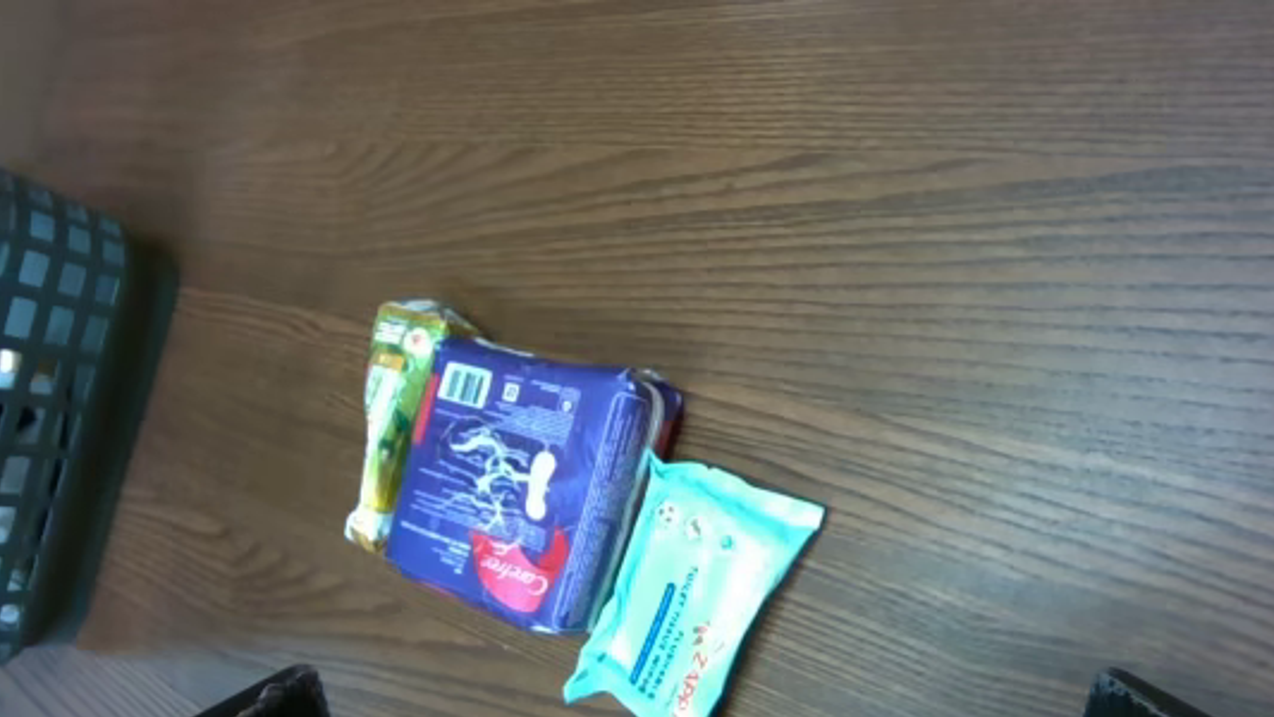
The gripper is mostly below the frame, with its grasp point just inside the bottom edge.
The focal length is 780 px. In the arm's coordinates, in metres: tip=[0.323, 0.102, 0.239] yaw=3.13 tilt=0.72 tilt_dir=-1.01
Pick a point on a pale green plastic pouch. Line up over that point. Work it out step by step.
Pale green plastic pouch: at (720, 529)
Going straight down, the gripper lands at: (963, 603)
Gap right in the image ≈ -0.099 m
Gap up in the image ≈ 0.030 m
Image right, in the arm's axes = (cos(yaw), sin(yaw)) = (cos(3.13), sin(3.13)) = (-1.000, 0.012)
Image up, in the arm's axes = (-sin(yaw), cos(yaw)) = (-0.012, -1.000)
Move = gap right * image right + gap up * image up = -0.099 * (-1.000, 0.012) + 0.030 * (-0.012, -1.000) = (0.099, -0.031) m
Target = tip + move = (0.323, 0.102) + (0.099, -0.031) = (0.422, 0.071) m
Distance to move = sqrt(0.099^2 + (-0.031)^2) = 0.104 m
Already lined up (within 0.02 m)? 0.104 >= 0.02, so no
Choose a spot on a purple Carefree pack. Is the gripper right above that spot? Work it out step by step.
Purple Carefree pack: at (541, 429)
Going straight down, the gripper lands at: (963, 603)
Gap right in the image ≈ -0.176 m
Gap up in the image ≈ 0.075 m
Image right, in the arm's axes = (cos(yaw), sin(yaw)) = (cos(3.13), sin(3.13)) = (-1.000, 0.012)
Image up, in the arm's axes = (-sin(yaw), cos(yaw)) = (-0.012, -1.000)
Move = gap right * image right + gap up * image up = -0.176 * (-1.000, 0.012) + 0.075 * (-0.012, -1.000) = (0.175, -0.077) m
Target = tip + move = (0.323, 0.102) + (0.175, -0.077) = (0.498, 0.025) m
Distance to move = sqrt(0.175^2 + (-0.077)^2) = 0.191 m
Lined up (within 0.02 m)? 0.191 >= 0.02, so no
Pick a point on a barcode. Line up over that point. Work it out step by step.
Barcode: at (464, 381)
Going straight down, the gripper lands at: (963, 603)
Gap right in the image ≈ -0.226 m
Gap up in the image ≈ 0.102 m
Image right, in the arm's axes = (cos(yaw), sin(yaw)) = (cos(3.13), sin(3.13)) = (-1.000, 0.012)
Image up, in the arm's axes = (-sin(yaw), cos(yaw)) = (-0.012, -1.000)
Move = gap right * image right + gap up * image up = -0.226 * (-1.000, 0.012) + 0.102 * (-0.012, -1.000) = (0.225, -0.105) m
Target = tip + move = (0.323, 0.102) + (0.225, -0.105) = (0.548, -0.003) m
Distance to move = sqrt(0.225^2 + (-0.105)^2) = 0.248 m
Already lined up (within 0.02 m)? 0.248 >= 0.02, so no
